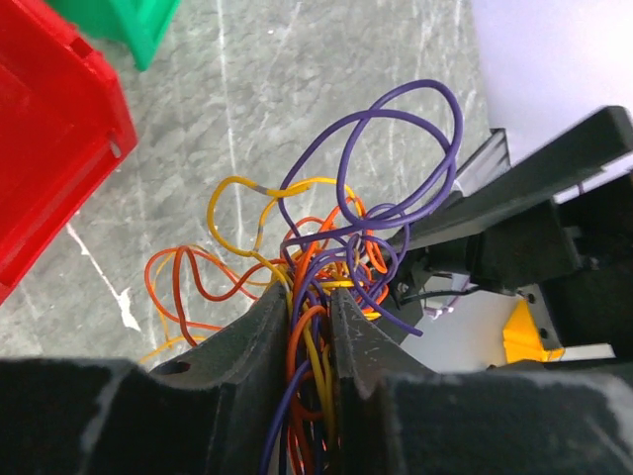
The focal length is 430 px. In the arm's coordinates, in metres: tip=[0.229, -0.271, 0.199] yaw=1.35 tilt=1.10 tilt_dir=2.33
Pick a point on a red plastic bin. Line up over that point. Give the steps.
Red plastic bin: pixel (23, 129)
Spot straight below the gripper: (105, 253)
Offset right in the image ≈ -0.044 m
Offset up in the image ≈ 0.073 m
Image right, in the arm's axes = (cos(yaw), sin(yaw)) = (cos(1.35), sin(1.35)) = (0.219, 0.976)
Image up, in the arm's axes = (-sin(yaw), cos(yaw)) = (-0.976, 0.219)
Move = offset right × image right + offset up × image up = -0.044 × (0.219, 0.976) + 0.073 × (-0.976, 0.219) = (-0.081, -0.027) m
New position = tip + move = (0.229, -0.271) + (-0.081, -0.027) = (0.148, -0.298) m
Distance to move = √((-0.081)² + (-0.027)²) = 0.085 m
Lined up before moving (within 0.02 m)? 0.085 ≥ 0.02, so no
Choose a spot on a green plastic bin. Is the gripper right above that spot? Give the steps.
Green plastic bin: pixel (131, 22)
Spot straight below the gripper: (105, 253)
Offset right in the image ≈ -0.010 m (as if seen from straight overhead; perspective puts the point's pixel right of the landing spot)
Offset up in the image ≈ 0.124 m
Image right, in the arm's axes = (cos(yaw), sin(yaw)) = (cos(1.35), sin(1.35)) = (0.219, 0.976)
Image up, in the arm's axes = (-sin(yaw), cos(yaw)) = (-0.976, 0.219)
Move = offset right × image right + offset up × image up = -0.010 × (0.219, 0.976) + 0.124 × (-0.976, 0.219) = (-0.123, 0.017) m
New position = tip + move = (0.229, -0.271) + (-0.123, 0.017) = (0.106, -0.254) m
Distance to move = √((-0.123)² + 0.017²) = 0.124 m
Lined up (within 0.02 m)? 0.124 ≥ 0.02, so no
